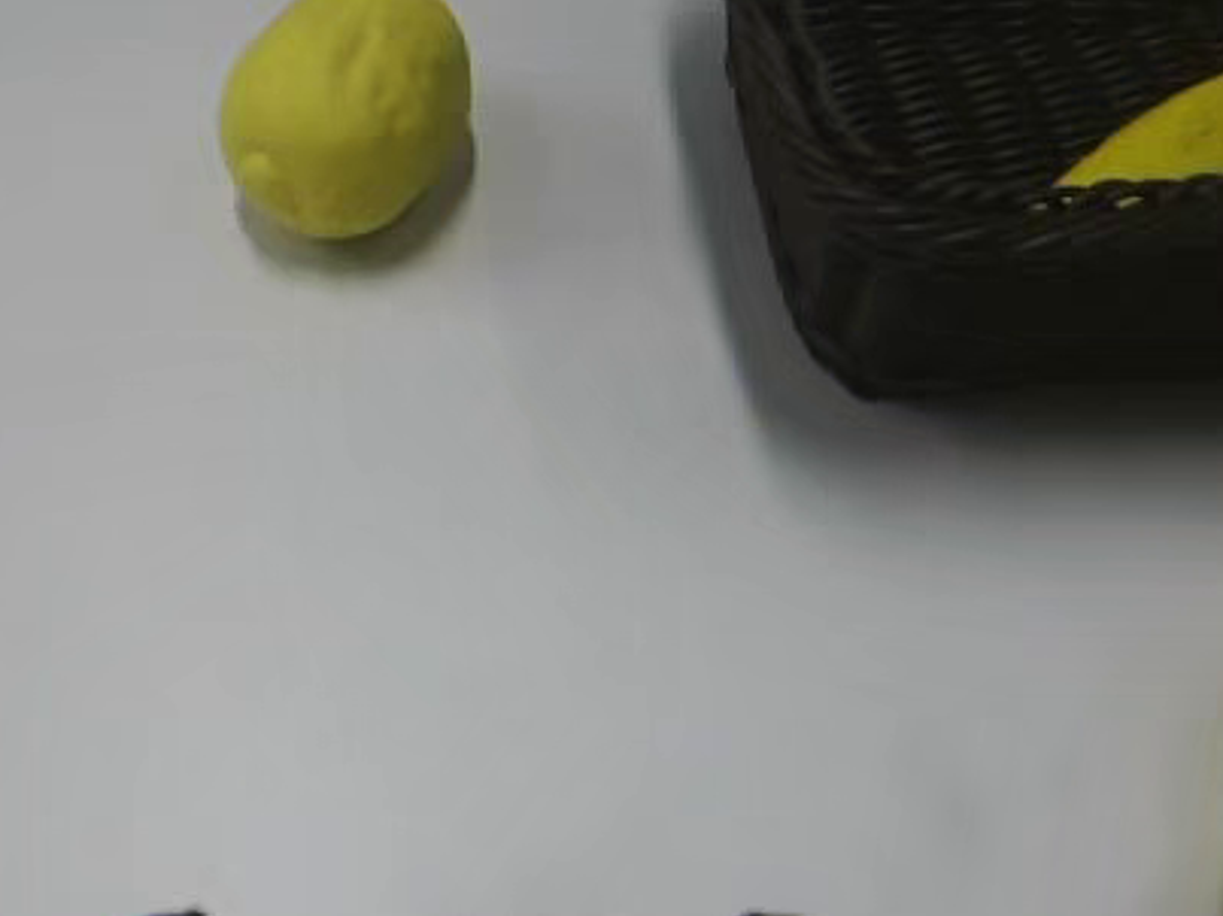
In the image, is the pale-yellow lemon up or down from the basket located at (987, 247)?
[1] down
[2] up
2
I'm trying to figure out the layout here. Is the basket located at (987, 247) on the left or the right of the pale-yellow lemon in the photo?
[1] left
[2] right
2
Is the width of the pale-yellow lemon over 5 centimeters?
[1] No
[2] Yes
2
